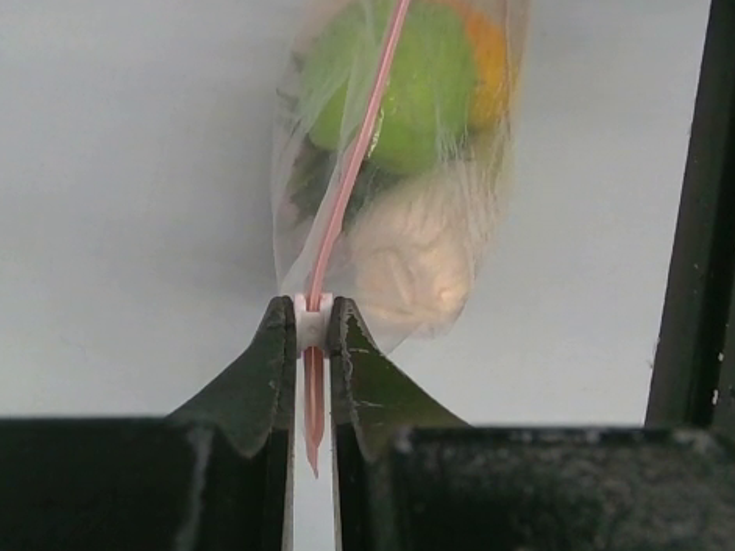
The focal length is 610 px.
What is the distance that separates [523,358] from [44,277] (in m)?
0.348

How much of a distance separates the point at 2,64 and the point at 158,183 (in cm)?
15.7

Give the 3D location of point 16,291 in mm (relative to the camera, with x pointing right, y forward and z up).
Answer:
(-257, 428, -12)

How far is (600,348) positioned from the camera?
43.7 centimetres

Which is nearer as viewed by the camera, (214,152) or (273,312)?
(273,312)

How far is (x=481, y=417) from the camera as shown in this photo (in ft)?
1.418

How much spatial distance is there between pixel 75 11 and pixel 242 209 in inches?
8.04

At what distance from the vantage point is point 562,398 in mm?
434

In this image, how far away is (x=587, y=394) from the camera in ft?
1.427

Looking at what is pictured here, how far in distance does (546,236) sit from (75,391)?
353 millimetres

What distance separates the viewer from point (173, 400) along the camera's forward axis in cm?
42.6

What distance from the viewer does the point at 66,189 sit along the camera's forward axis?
433mm

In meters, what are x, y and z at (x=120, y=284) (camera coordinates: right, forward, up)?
(-0.178, 0.430, -0.007)

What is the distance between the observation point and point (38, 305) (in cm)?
42.7

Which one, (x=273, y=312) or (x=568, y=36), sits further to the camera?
(x=568, y=36)

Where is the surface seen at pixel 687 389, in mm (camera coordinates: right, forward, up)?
(219, 439, -78)

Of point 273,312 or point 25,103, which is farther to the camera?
point 25,103

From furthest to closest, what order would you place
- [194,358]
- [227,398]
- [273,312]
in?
1. [194,358]
2. [273,312]
3. [227,398]

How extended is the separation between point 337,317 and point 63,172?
38.1 centimetres

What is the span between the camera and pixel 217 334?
16.91 inches

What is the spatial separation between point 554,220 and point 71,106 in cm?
36.6

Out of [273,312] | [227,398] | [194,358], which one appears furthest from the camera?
[194,358]

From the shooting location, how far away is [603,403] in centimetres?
43.5
